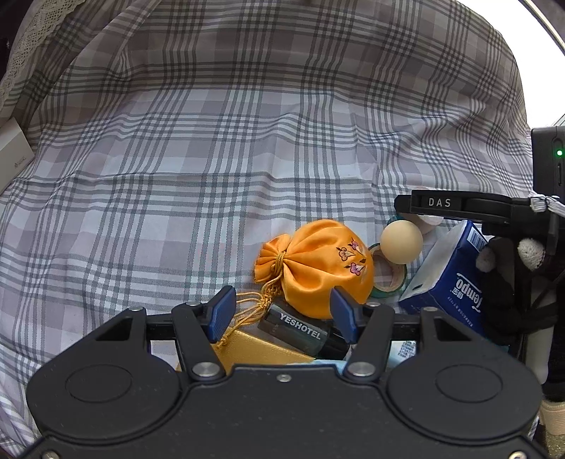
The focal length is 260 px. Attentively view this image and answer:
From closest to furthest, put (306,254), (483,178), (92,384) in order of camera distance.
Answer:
(92,384), (306,254), (483,178)

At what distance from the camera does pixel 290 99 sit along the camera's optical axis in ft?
1.044

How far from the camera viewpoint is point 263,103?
12.18 inches

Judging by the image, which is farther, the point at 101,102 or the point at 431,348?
the point at 101,102

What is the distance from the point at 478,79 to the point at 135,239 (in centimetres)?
54.7

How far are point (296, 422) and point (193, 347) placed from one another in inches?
1.54

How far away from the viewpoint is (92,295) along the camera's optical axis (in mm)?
177

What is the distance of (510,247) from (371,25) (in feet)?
1.025

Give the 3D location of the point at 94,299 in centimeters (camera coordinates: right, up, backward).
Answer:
(-16.2, -5.9, -17.6)

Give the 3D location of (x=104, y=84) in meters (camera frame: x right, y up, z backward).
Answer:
(-0.248, 0.201, -0.256)

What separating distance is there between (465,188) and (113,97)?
1.711ft

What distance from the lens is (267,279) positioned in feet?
0.657

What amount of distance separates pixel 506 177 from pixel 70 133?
0.722 metres

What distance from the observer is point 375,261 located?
0.762 feet

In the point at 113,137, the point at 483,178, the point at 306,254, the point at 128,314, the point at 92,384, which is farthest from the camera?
the point at 483,178

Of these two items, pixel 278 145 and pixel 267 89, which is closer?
pixel 278 145

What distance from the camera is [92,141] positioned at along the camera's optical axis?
0.247 m

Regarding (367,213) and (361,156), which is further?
(361,156)

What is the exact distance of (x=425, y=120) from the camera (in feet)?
1.087

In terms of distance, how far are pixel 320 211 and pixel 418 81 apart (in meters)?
0.278

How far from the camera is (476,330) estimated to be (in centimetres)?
16.7

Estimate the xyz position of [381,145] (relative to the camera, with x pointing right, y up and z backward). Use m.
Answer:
(0.117, 0.103, -0.295)

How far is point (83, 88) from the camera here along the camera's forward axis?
23.8 centimetres
